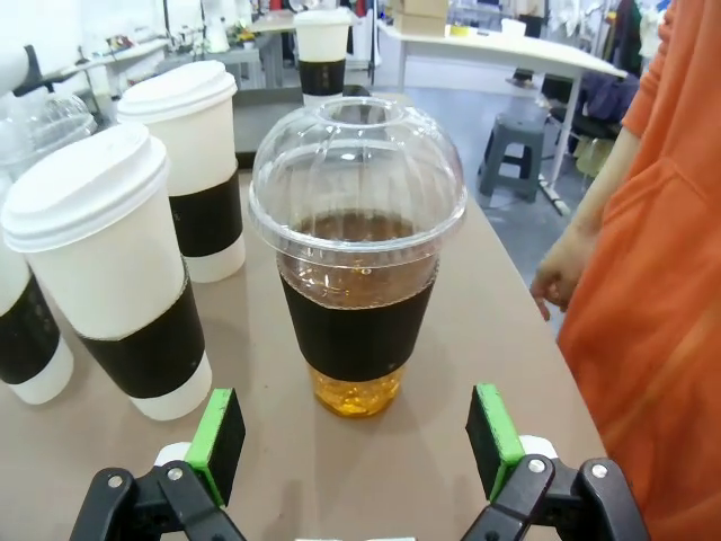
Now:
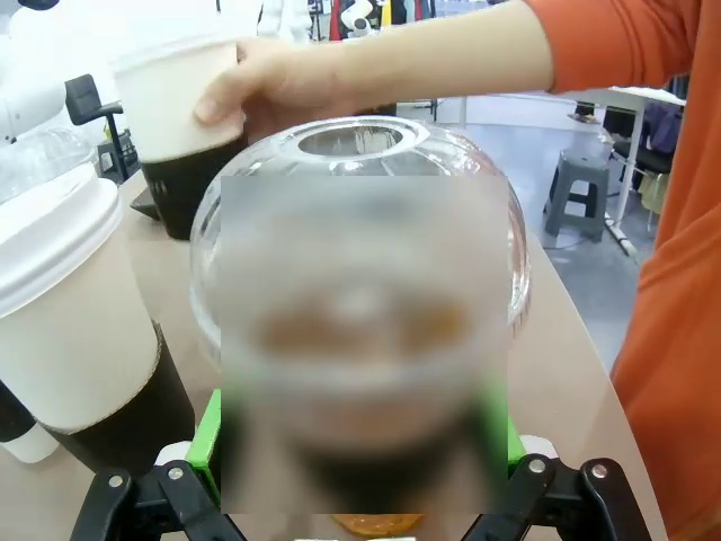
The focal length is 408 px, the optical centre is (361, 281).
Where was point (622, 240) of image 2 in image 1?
[556, 201]
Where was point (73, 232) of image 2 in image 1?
[138, 176]
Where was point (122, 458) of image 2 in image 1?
[149, 371]
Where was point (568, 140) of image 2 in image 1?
[505, 104]
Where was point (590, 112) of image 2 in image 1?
[528, 78]
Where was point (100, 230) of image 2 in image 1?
[154, 175]
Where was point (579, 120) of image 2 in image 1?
[517, 85]
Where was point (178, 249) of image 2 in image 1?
hidden
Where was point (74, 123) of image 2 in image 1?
[15, 95]
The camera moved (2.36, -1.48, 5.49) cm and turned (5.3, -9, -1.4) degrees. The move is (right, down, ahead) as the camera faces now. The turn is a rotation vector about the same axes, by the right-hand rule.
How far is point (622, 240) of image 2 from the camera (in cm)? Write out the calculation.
Same point in image 1: (556, 201)
Lens distortion: too large to triangulate
Estimated depth ≈ 192.7 cm
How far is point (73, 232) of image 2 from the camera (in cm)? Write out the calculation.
Same point in image 1: (138, 176)
Lens distortion: too large to triangulate
Estimated depth ≈ 10.2 cm
